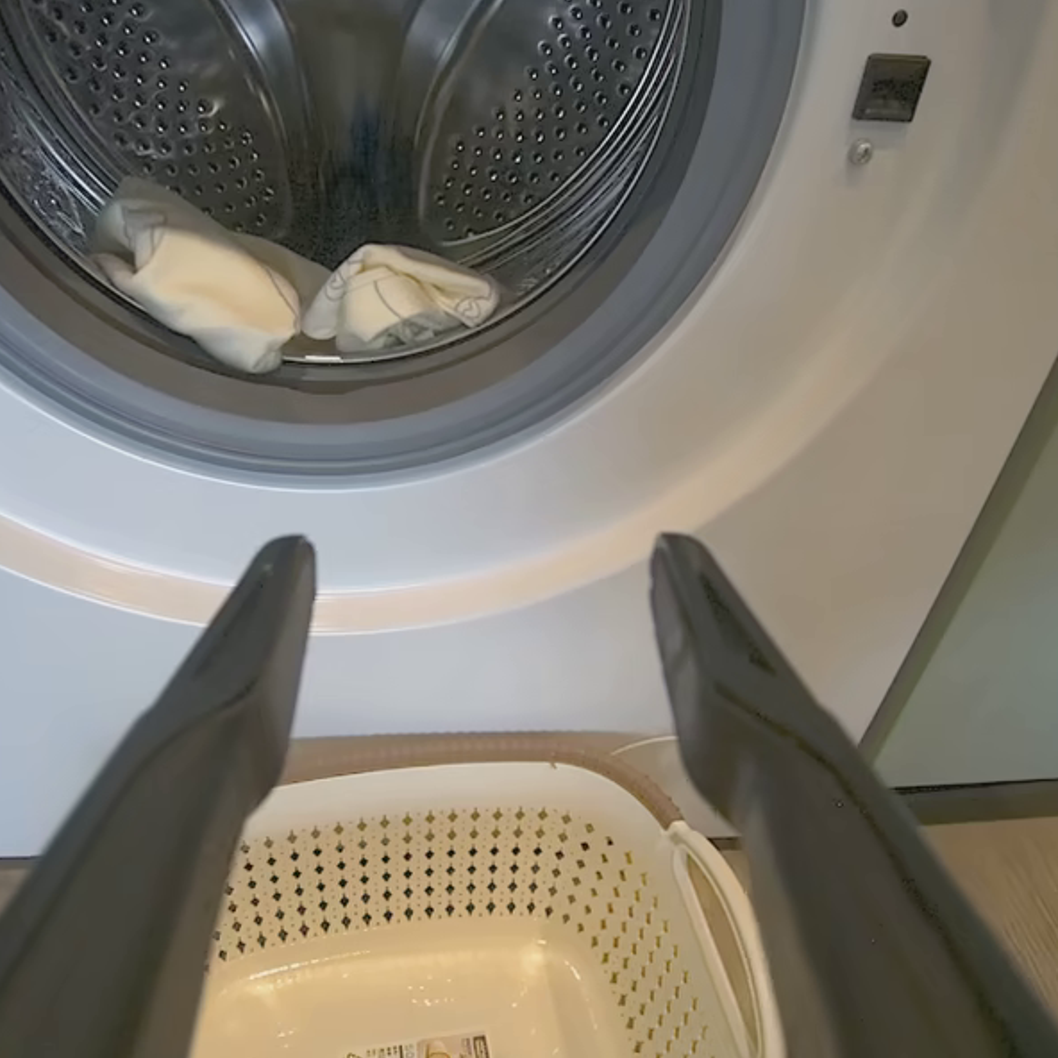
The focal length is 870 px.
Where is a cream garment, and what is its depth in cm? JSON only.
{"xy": [395, 301], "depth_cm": 41.7}
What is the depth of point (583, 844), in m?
0.506
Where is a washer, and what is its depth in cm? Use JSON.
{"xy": [840, 15], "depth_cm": 28.8}
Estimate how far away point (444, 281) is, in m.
0.426
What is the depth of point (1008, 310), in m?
0.339
